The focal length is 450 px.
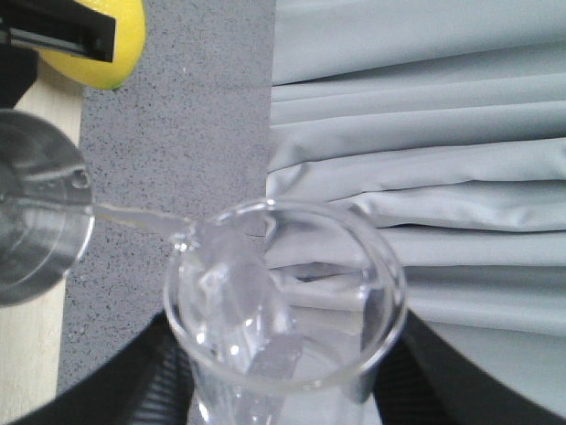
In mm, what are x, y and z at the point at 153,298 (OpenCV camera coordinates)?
(-112, 74, 390)

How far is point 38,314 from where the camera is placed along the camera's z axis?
26.6 cm

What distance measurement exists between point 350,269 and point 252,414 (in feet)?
0.14

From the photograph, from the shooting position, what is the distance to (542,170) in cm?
46.4

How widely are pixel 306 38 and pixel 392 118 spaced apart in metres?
0.17

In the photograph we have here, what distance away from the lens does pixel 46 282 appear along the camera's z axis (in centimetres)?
12.1

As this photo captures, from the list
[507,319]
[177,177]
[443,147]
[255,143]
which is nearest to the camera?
[177,177]

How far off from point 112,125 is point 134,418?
0.31m

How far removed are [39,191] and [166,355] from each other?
2.73 inches

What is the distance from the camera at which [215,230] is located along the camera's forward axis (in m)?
0.11

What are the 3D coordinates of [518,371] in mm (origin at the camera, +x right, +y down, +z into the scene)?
(265, 178, 507)

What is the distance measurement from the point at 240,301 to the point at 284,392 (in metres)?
0.05

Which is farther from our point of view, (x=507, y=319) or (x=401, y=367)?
(x=507, y=319)

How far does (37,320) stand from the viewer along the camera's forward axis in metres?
0.27

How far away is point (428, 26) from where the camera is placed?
52.1 centimetres

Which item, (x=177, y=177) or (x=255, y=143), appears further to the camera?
(x=255, y=143)

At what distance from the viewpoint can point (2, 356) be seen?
0.810 ft

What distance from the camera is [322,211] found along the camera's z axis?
11.1cm

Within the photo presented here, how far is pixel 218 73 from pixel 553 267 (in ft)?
1.32

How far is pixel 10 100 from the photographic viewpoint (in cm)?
13.7

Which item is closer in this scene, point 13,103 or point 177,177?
point 13,103

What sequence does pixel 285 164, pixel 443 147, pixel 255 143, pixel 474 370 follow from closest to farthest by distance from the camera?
pixel 474 370, pixel 443 147, pixel 255 143, pixel 285 164

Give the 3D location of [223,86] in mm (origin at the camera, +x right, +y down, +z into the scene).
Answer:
(-65, -137, 486)
